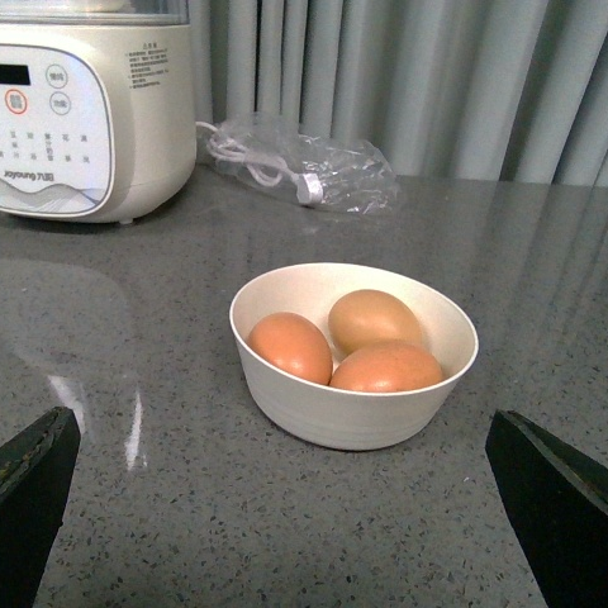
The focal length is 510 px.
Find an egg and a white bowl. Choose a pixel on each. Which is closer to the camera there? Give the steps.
Egg: pixel (284, 338), depth ≈ 24.3 cm
White bowl: pixel (328, 417), depth ≈ 21.5 cm
Depths: 21.5 < 24.3
Closer to the camera: white bowl
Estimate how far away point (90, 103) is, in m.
0.379
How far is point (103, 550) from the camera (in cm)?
19.1
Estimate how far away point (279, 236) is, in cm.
46.1
